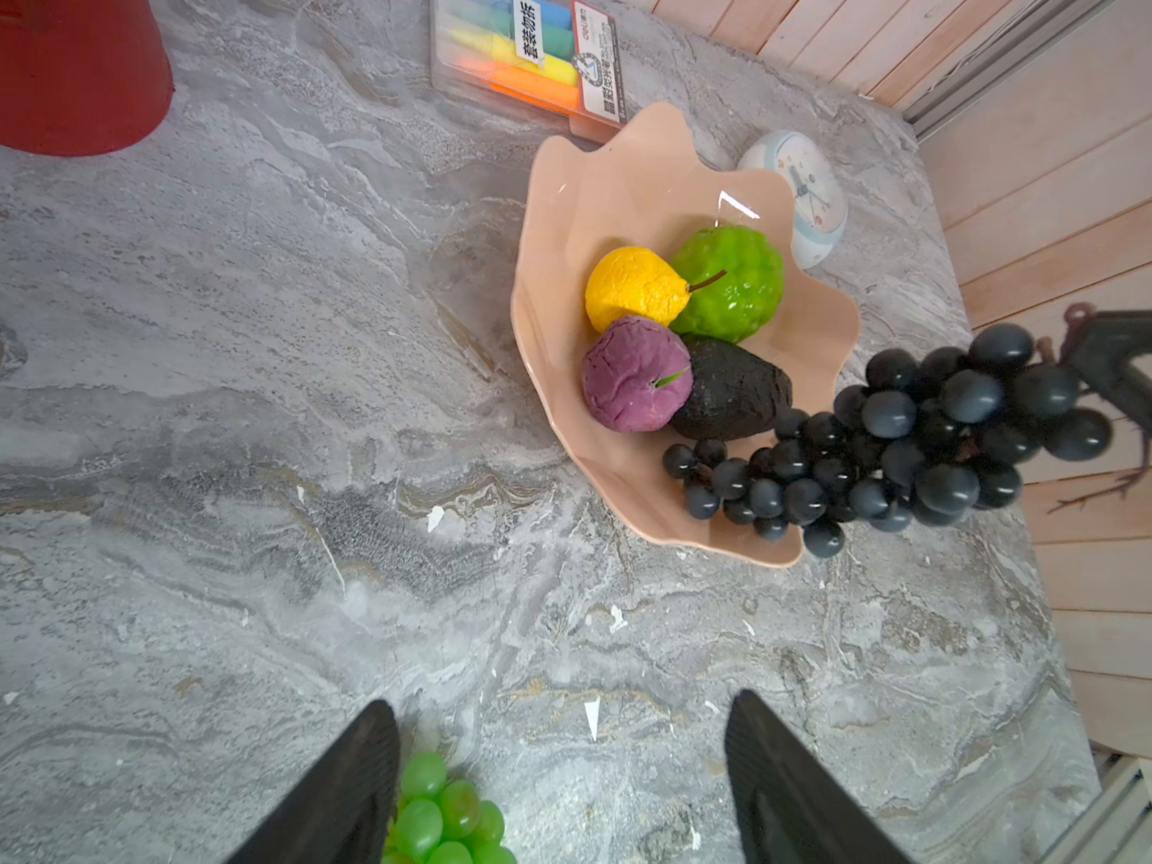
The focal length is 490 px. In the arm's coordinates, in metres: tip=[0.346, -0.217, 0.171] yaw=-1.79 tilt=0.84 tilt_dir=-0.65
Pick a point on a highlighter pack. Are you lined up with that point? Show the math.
Highlighter pack: at (534, 52)
Where the gripper would land, going straight down: (415, 649)
Gap right in the image ≈ 0.043 m
Gap up in the image ≈ 0.340 m
Image right, in the arm's axes = (cos(yaw), sin(yaw)) = (cos(-1.79), sin(-1.79)) = (-0.217, -0.976)
Image up, in the arm's axes = (-sin(yaw), cos(yaw)) = (0.976, -0.217)
Move = gap right × image right + gap up × image up = 0.043 × (-0.217, -0.976) + 0.340 × (0.976, -0.217) = (0.323, -0.116) m
Target = tip + move = (0.346, -0.217) + (0.323, -0.116) = (0.669, -0.333) m
Distance to move = √(0.323² + (-0.116)²) = 0.343 m
Lined up (within 0.02 m)? 0.343 ≥ 0.02, so no
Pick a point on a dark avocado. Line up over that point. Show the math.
Dark avocado: at (741, 391)
Where the gripper would land, going straight down: (415, 649)
Gap right in the image ≈ 0.161 m
Gap up in the image ≈ 0.127 m
Image right, in the arm's axes = (cos(yaw), sin(yaw)) = (cos(-1.79), sin(-1.79)) = (-0.217, -0.976)
Image up, in the arm's axes = (-sin(yaw), cos(yaw)) = (0.976, -0.217)
Move = gap right × image right + gap up × image up = 0.161 × (-0.217, -0.976) + 0.127 × (0.976, -0.217) = (0.089, -0.185) m
Target = tip + move = (0.346, -0.217) + (0.089, -0.185) = (0.435, -0.402) m
Distance to move = √(0.089² + (-0.185)²) = 0.205 m
Already lined up (within 0.02 m)? 0.205 ≥ 0.02, so no
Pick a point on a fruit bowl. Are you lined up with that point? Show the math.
Fruit bowl: at (635, 193)
Where the gripper would land, going straight down: (415, 649)
Gap right in the image ≈ 0.106 m
Gap up in the image ≈ 0.249 m
Image right, in the arm's axes = (cos(yaw), sin(yaw)) = (cos(-1.79), sin(-1.79)) = (-0.217, -0.976)
Image up, in the arm's axes = (-sin(yaw), cos(yaw)) = (0.976, -0.217)
Move = gap right × image right + gap up × image up = 0.106 × (-0.217, -0.976) + 0.249 × (0.976, -0.217) = (0.220, -0.157) m
Target = tip + move = (0.346, -0.217) + (0.220, -0.157) = (0.566, -0.374) m
Distance to move = √(0.220² + (-0.157)²) = 0.270 m
Lined up (within 0.02 m)? 0.270 ≥ 0.02, so no
